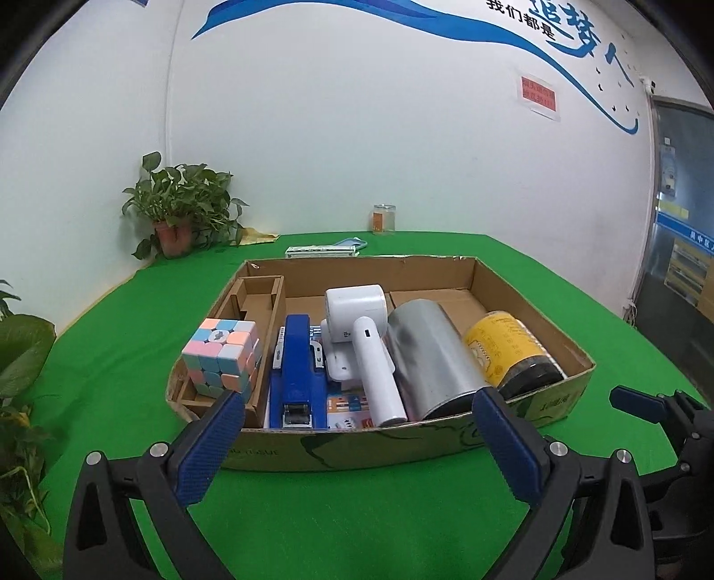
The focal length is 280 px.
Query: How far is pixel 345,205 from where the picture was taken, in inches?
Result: 40.0 in
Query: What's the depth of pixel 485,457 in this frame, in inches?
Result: 8.5 in
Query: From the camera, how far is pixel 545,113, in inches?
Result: 33.9 in
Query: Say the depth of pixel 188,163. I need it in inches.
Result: 32.7 in
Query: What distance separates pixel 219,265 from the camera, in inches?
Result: 27.9 in
